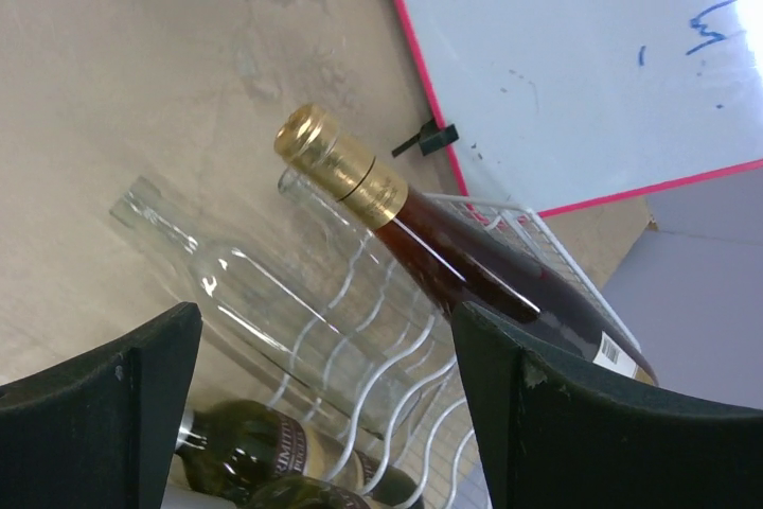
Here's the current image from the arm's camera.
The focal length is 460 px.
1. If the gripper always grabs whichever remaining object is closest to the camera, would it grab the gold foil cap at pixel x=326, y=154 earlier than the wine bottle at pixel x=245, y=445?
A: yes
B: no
A
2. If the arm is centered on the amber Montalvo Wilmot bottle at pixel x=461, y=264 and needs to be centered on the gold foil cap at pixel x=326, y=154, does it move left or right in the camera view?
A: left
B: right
A
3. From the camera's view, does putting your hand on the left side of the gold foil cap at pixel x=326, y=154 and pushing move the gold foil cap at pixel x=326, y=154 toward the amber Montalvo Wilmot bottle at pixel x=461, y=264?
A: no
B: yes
B
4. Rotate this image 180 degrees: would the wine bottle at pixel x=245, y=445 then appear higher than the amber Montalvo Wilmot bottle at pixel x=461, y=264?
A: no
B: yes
B
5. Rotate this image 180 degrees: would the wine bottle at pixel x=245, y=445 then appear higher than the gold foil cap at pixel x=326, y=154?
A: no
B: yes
B
